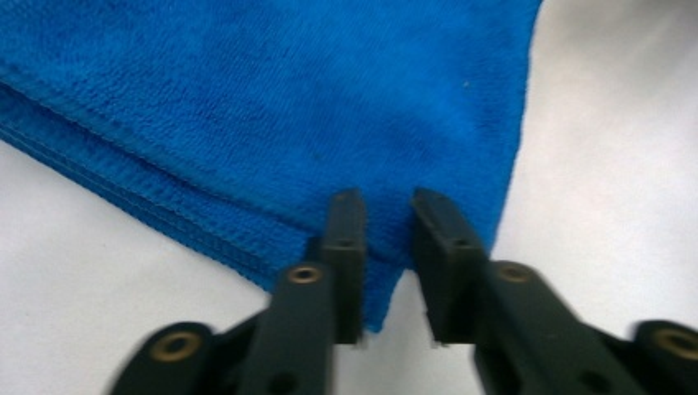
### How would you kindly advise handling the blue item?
Pinch it gently near a corner

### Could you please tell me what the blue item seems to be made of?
Soft, fuzzy fabric

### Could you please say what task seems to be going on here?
The gripper seems to be reaching for the corner of a folded blue cloth, perhaps to pick it up or fold it.

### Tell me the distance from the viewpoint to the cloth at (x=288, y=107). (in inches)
roughly 4.2 inches

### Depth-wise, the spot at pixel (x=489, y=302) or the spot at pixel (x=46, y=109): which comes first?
the spot at pixel (x=489, y=302)

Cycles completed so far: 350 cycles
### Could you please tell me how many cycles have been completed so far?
So far, 350 cycles have been completed.

